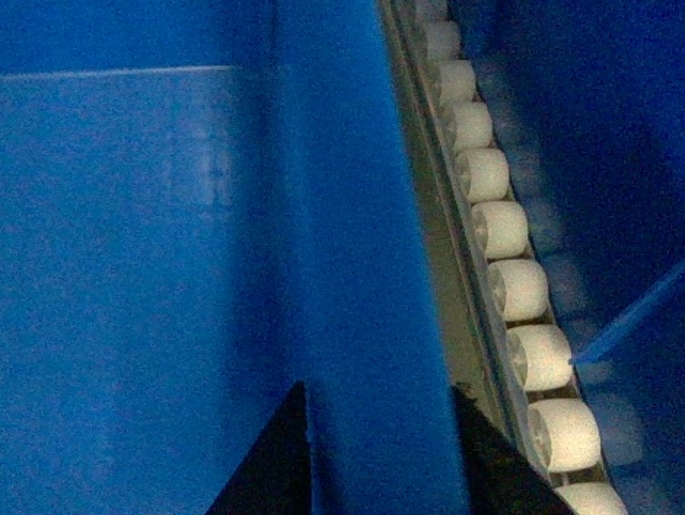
(1) By how much does the camera's distance to the spot at pixel 506,31 exceed its distance to the spot at pixel 48,180? Tell me briefly.
Solution: Something like 7.7 cm.
(2) How far does the spot at pixel 258,242 lie from the point of view of this shot? Tell me briefly.
Solution: Approximately 25.3 cm.
(3) How much distance separates the camera from the spot at pixel 184,416? Tell me briefly.
Solution: 21.8 cm, roughly.
(4) Please tell me the depth of the spot at pixel 592,371 as seen from the camera. Tell me briefly.
Solution: That's 25.9 cm.
(5) Which one's further back, the spot at pixel 397,25 or the spot at pixel 25,40? Tell me briefly.
Solution: That would be the spot at pixel 397,25.
